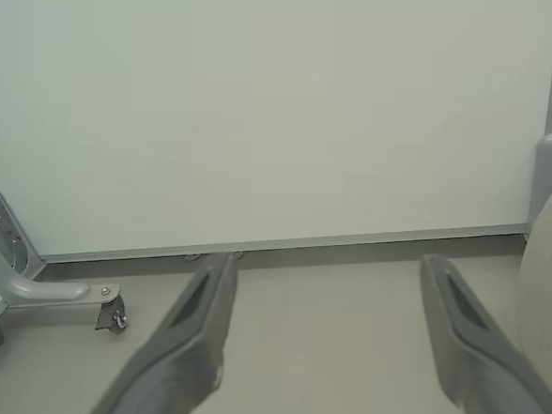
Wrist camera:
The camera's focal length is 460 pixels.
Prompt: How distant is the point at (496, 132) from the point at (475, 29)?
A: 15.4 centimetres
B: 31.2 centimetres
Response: A

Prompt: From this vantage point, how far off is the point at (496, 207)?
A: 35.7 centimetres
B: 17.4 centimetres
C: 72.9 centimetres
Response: C

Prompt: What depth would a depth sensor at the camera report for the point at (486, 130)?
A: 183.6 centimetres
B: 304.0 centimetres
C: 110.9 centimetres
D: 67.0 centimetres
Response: D

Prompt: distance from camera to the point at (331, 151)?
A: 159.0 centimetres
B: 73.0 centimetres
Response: B

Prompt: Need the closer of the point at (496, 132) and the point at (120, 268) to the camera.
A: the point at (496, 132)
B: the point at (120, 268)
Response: A

